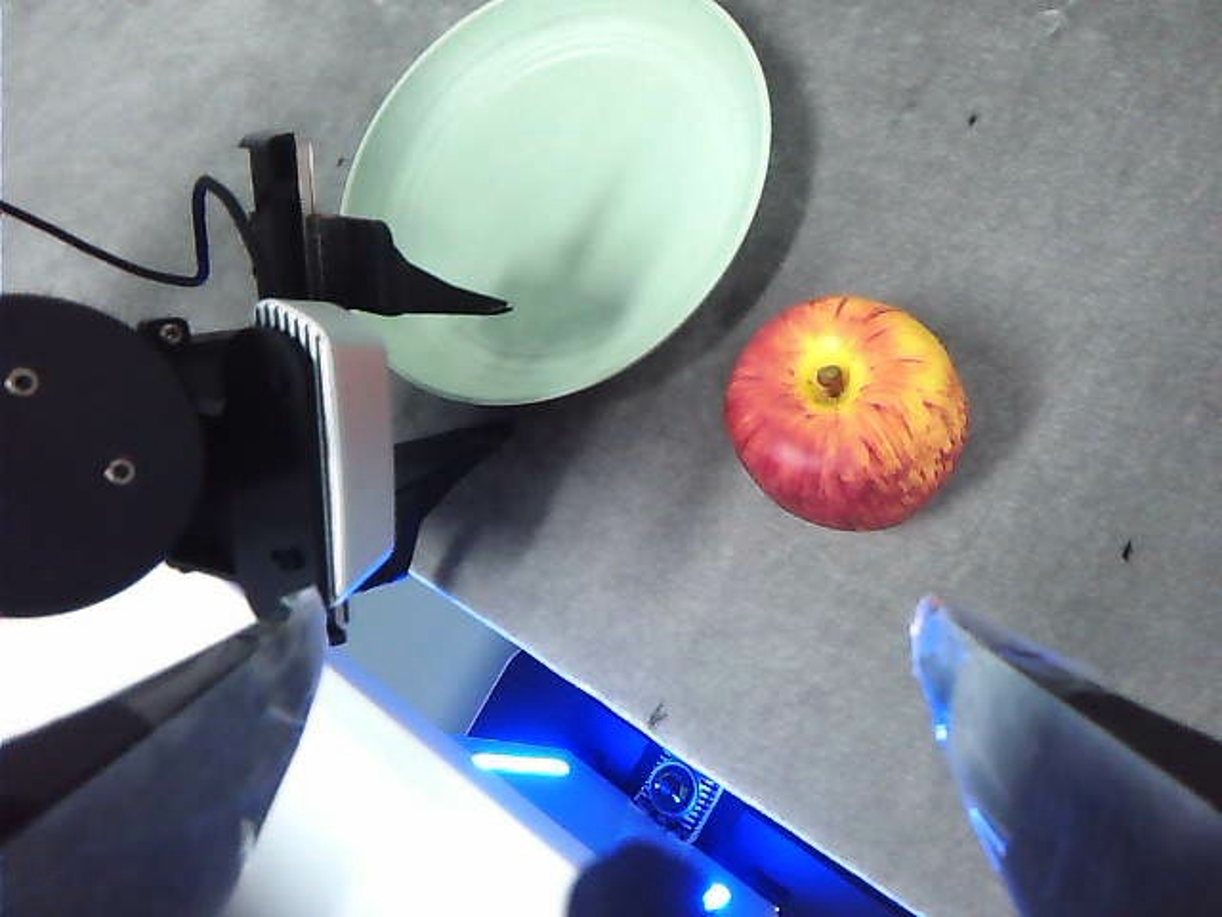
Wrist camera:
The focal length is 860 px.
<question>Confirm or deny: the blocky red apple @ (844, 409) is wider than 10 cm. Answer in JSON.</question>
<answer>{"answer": false}</answer>
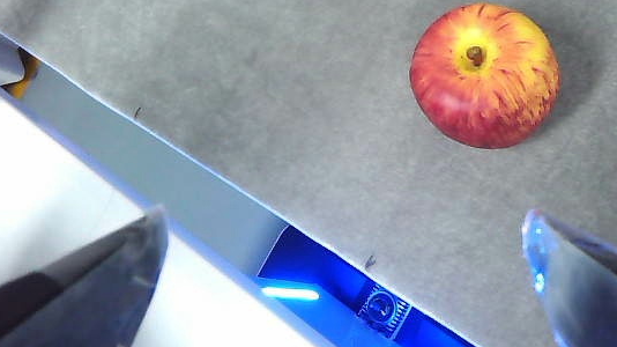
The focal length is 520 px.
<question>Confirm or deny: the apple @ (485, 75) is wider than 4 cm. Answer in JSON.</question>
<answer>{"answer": true}</answer>
